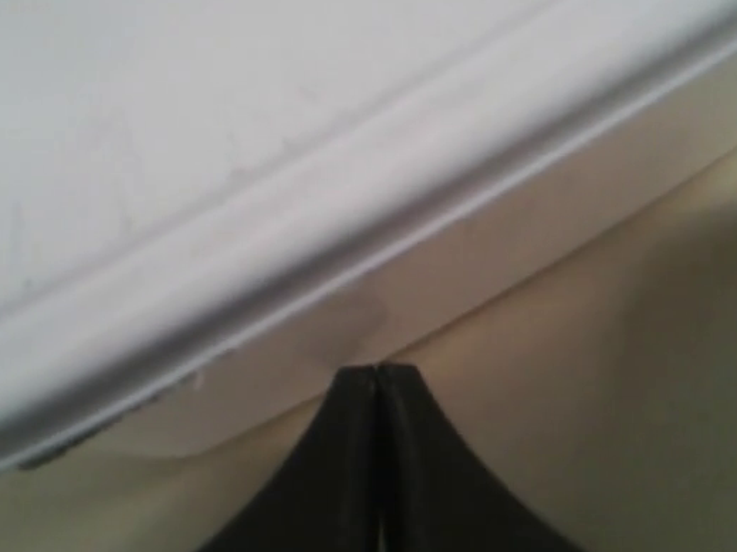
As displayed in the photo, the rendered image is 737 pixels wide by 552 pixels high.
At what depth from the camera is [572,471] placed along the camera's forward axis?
0.127 m

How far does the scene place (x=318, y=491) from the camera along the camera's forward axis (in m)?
0.080

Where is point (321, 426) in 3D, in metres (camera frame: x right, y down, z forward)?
(-0.006, 0.020, 0.095)

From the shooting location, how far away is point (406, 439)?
0.092 metres

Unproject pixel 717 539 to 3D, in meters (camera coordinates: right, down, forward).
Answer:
(0.057, 0.043, 0.118)

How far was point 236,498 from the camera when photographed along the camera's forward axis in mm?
139

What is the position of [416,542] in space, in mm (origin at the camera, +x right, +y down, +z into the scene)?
(5, 26, 70)

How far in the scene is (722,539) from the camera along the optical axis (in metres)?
0.118

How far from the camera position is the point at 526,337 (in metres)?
0.137

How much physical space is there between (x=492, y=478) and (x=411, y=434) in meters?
0.013

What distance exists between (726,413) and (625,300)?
26mm

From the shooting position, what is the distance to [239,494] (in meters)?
0.139

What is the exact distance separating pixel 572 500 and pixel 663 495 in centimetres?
1.5

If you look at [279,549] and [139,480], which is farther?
[139,480]

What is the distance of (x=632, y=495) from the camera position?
0.123 meters

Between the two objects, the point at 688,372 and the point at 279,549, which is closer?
the point at 279,549

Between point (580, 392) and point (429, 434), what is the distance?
0.050m

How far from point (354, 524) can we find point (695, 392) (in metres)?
0.080

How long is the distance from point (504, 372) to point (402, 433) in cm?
4.7

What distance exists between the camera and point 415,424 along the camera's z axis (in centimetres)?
9.5
